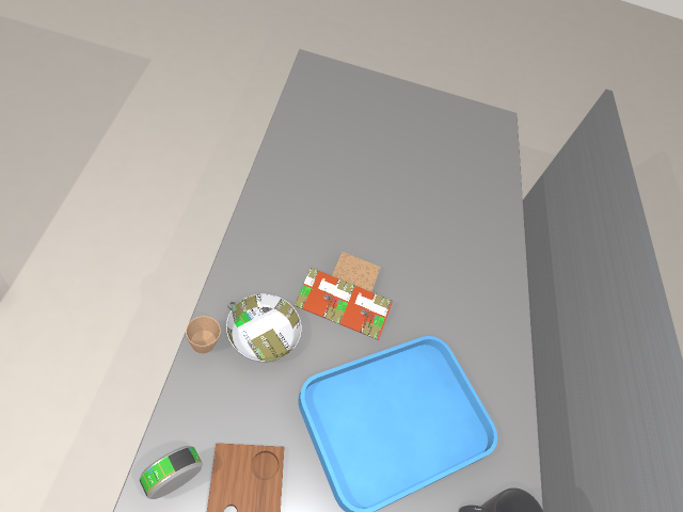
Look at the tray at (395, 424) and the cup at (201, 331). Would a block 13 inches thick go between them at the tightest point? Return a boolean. False
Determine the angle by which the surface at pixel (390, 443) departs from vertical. 90 deg.
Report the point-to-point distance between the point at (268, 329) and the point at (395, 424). 11 inches.
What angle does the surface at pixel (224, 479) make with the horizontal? 0 deg.
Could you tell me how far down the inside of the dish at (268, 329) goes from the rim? 1 inch.
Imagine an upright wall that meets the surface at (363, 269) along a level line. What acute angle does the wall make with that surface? 90 deg.
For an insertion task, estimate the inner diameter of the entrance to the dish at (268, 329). 5 inches.
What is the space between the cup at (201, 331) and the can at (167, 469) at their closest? 6 inches.
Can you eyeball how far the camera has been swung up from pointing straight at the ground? 37 deg.
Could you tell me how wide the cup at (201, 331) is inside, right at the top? 2 inches.
